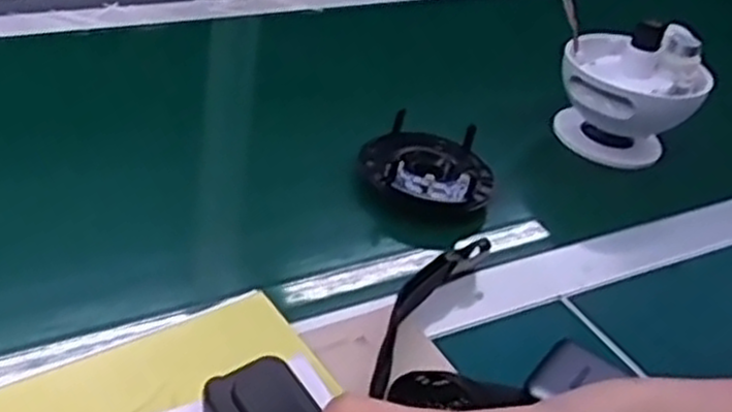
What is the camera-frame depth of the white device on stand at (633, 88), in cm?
69.0
